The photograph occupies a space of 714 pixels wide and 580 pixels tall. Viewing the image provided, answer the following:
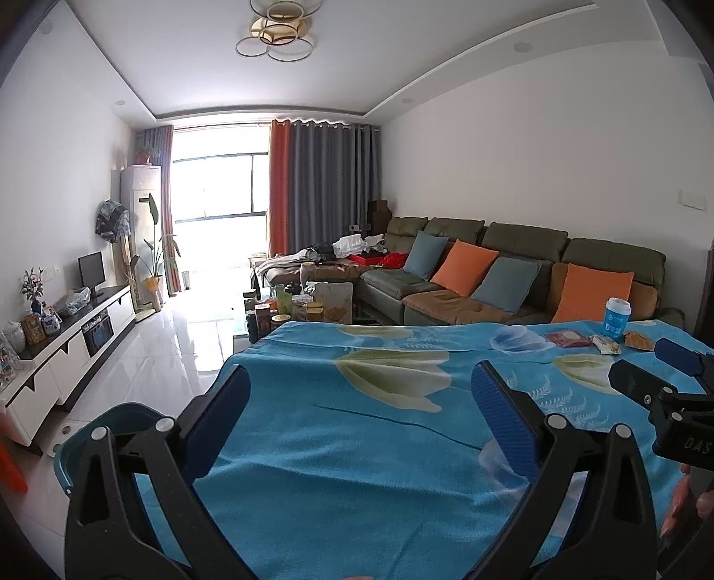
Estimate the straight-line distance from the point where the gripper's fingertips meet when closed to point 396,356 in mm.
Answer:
251

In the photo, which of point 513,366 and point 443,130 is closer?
point 513,366

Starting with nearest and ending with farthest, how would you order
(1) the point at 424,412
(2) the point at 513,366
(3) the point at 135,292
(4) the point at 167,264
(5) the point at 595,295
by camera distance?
(1) the point at 424,412, (2) the point at 513,366, (5) the point at 595,295, (3) the point at 135,292, (4) the point at 167,264

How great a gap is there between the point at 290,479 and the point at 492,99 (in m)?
2.671

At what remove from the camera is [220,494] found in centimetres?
13.6

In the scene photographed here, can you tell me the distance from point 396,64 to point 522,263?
204.2 centimetres

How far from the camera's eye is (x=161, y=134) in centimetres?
245.0

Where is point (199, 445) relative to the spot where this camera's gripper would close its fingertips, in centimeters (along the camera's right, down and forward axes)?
(-4.7, 1.2, -7.0)

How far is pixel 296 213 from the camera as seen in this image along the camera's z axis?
3.510 meters

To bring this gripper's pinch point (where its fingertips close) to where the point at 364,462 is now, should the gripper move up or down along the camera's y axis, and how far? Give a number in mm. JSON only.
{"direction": "down", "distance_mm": 109}

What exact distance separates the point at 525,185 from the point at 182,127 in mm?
4023

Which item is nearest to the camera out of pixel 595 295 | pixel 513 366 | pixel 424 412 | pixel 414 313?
pixel 424 412

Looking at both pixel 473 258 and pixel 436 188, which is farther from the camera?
pixel 436 188

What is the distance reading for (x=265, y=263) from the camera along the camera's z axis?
2.786 m

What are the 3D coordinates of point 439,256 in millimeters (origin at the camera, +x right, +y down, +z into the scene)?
(650, -245, 2175)

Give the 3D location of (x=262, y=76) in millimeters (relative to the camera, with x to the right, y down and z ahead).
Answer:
(-962, -2050, 1973)

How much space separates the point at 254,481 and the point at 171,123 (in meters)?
3.980

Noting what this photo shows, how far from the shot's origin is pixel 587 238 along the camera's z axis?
47.52 inches

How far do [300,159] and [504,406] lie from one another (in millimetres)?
3804

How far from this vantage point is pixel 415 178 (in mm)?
3038

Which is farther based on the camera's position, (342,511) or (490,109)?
(490,109)

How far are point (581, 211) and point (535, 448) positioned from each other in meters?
1.902

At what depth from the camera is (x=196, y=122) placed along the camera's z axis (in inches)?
102.52

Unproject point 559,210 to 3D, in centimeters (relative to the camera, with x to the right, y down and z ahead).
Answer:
(134.4, -51.2, 144.0)

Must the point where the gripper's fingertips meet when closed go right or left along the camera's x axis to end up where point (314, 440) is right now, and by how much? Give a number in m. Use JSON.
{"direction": "left", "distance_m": 0.040}

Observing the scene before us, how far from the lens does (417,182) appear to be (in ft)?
9.857

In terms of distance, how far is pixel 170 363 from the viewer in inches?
61.03
